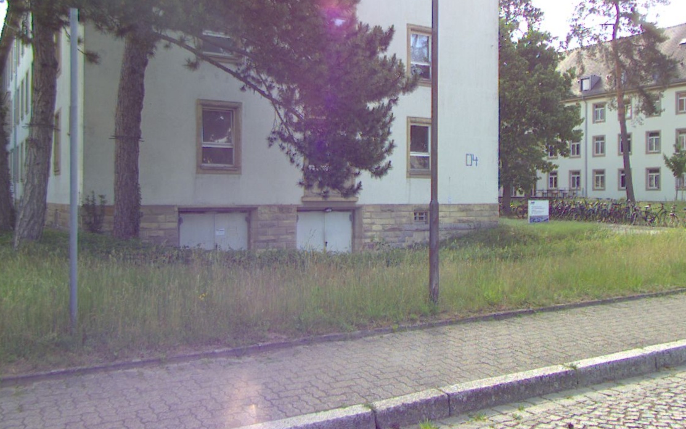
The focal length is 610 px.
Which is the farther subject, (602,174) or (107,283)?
(602,174)

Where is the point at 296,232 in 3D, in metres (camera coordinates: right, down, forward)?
(-1.66, 0.60, 21.38)

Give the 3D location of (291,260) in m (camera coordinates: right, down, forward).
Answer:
(-0.85, 0.70, 9.84)

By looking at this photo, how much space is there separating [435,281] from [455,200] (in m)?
17.4

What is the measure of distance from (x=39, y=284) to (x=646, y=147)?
2588 inches

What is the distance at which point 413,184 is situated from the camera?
23707 millimetres

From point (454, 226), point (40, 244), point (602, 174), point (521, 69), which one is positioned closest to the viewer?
point (40, 244)

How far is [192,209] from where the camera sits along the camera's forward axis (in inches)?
760

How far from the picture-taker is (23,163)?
11720mm

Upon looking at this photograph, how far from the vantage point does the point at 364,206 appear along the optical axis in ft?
73.7

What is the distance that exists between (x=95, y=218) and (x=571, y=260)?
12887 millimetres

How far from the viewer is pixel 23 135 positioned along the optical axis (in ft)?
38.5

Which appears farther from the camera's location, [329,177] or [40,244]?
[329,177]

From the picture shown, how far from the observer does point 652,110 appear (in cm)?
6169

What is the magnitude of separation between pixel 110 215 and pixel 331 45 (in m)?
7.54

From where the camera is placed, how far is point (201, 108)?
22.5 metres

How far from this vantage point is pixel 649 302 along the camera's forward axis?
806 centimetres

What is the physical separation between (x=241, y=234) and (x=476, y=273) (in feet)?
42.1

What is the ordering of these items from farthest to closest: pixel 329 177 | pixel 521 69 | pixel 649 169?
pixel 649 169
pixel 521 69
pixel 329 177

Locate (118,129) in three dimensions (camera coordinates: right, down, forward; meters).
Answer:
(-5.23, -1.88, 13.75)

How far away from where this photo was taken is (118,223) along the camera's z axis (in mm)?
14121

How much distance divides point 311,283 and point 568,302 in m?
3.27

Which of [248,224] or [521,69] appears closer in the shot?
[248,224]
